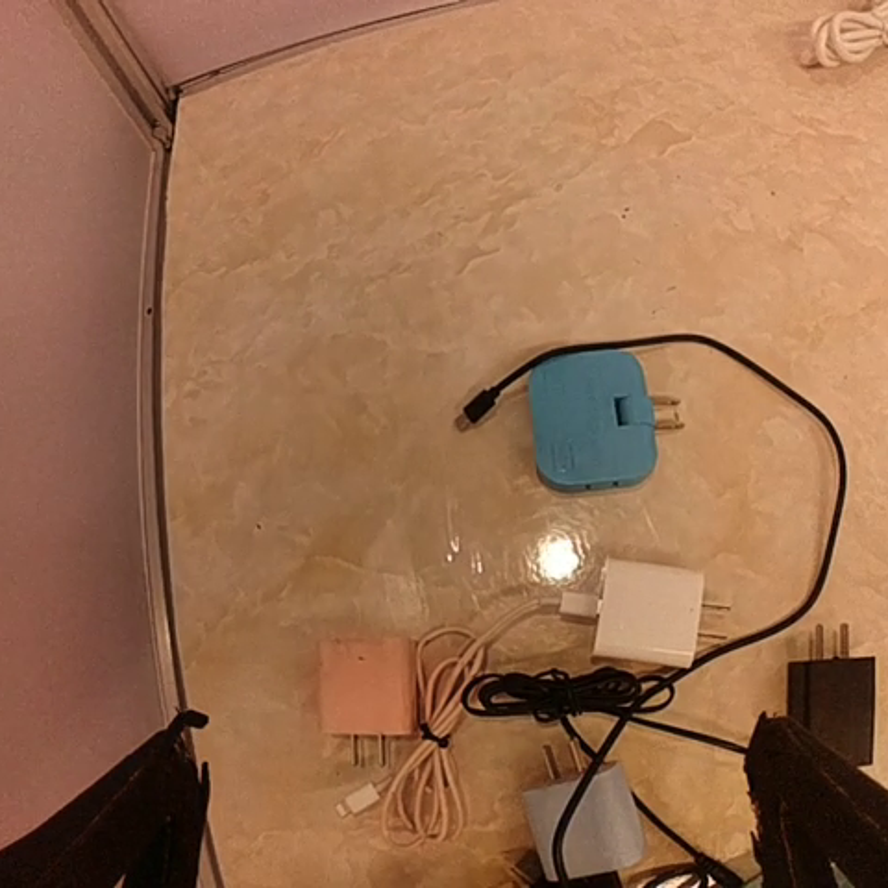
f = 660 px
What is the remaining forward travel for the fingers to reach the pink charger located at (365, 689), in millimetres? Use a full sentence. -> In the gripper's forward direction, the gap from the tips to the pink charger located at (365, 689) measures 127 millimetres.
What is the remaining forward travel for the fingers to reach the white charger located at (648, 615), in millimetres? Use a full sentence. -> In the gripper's forward direction, the gap from the tips to the white charger located at (648, 615) measures 135 millimetres.
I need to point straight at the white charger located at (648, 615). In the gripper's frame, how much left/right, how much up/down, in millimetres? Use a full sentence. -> To line the gripper up with the white charger located at (648, 615) in its own frame, it should move 74 millimetres to the right and 87 millimetres down.
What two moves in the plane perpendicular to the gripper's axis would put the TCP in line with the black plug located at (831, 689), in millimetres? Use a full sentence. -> To center the black plug located at (831, 689) on the tool axis, the gripper moves 155 millimetres to the right and 108 millimetres down.
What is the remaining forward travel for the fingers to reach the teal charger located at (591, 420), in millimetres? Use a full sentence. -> In the gripper's forward direction, the gap from the tips to the teal charger located at (591, 420) measures 209 millimetres.
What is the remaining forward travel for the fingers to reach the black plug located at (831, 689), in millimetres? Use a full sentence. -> In the gripper's forward direction, the gap from the tips to the black plug located at (831, 689) measures 102 millimetres.
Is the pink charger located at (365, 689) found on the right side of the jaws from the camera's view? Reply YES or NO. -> NO
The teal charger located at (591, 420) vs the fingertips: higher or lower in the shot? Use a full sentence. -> In the shot, the teal charger located at (591, 420) appears higher than the fingertips.
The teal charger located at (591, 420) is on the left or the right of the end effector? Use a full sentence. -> To bring the tool in line with the teal charger located at (591, 420), nudge it right.
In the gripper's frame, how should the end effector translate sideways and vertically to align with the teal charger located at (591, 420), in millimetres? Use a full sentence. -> To line the gripper up with the teal charger located at (591, 420) in its own frame, it should move 58 millimetres to the right and 33 millimetres down.
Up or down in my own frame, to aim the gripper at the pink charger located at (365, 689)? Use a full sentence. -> To aim directly at the pink charger located at (365, 689), the end effector must shift, in its own frame, down.
